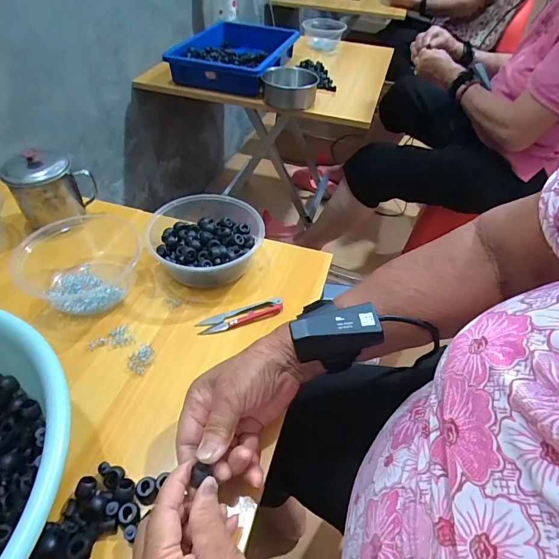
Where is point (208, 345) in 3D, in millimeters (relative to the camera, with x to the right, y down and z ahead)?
(-79, 73, 428)

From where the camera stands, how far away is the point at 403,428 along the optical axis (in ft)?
0.978

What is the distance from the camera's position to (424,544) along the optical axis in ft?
0.672

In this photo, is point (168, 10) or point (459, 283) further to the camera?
point (168, 10)

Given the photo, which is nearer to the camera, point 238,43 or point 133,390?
point 133,390

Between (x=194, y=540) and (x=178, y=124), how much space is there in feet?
3.465

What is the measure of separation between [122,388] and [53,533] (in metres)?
0.126

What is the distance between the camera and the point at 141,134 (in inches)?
40.13

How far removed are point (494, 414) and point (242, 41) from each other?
1171mm

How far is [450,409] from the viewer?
0.678 ft

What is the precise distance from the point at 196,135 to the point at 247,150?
0.513 meters

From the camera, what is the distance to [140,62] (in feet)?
3.176

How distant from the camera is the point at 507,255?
0.300m

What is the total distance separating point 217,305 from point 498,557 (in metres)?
0.353

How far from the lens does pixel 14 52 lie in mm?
664

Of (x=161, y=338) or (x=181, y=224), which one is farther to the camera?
(x=181, y=224)

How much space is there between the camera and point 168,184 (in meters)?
1.253

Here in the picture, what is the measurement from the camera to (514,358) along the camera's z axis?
7.47 inches

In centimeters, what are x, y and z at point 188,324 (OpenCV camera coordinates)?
(-10.4, 5.2, 44.1)

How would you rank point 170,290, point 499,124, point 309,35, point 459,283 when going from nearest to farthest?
point 459,283, point 170,290, point 499,124, point 309,35

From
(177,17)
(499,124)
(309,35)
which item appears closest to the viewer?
(499,124)

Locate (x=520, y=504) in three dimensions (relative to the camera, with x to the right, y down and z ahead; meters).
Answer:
(0.104, 0.097, 0.165)

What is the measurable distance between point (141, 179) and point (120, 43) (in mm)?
337
